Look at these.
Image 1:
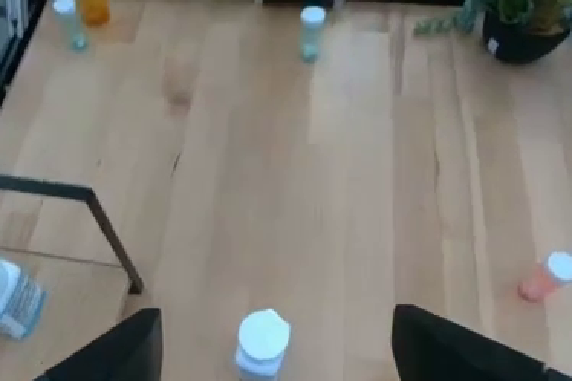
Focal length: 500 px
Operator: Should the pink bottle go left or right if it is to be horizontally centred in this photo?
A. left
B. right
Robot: A
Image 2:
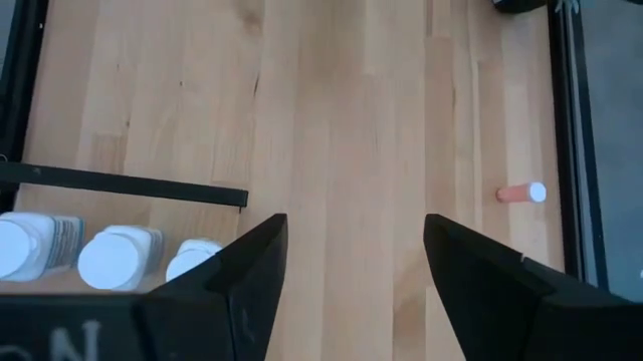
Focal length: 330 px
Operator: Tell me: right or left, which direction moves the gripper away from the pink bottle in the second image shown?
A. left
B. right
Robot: A
